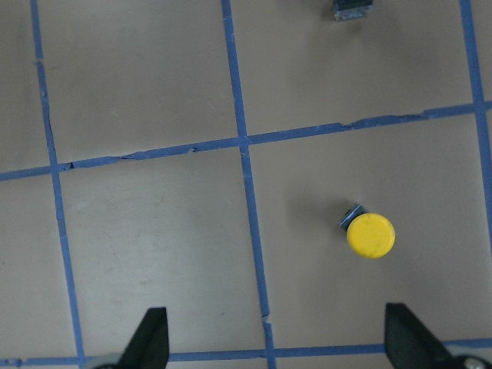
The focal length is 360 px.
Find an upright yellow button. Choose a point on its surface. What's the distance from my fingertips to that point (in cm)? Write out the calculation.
Where the fingertips would meet: pixel (273, 313), depth ≈ 16.0 cm
Upright yellow button: pixel (369, 234), depth ≈ 30.5 cm
Ahead = object depth - fingertip depth = 30.5 - 16.0 = 14.5 cm
Right of the fingertips ≈ 9.2 cm
Down from the fingertips ≈ -1.5 cm
Straight-line distance = sqrt(ahead^2 + right^2 + down^2) = sqrt(14.5^2 + 9.2^2 + (-1.5)^2) = 17.2 cm
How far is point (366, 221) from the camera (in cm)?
30.6
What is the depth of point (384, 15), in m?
0.363
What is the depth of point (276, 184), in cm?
39.1
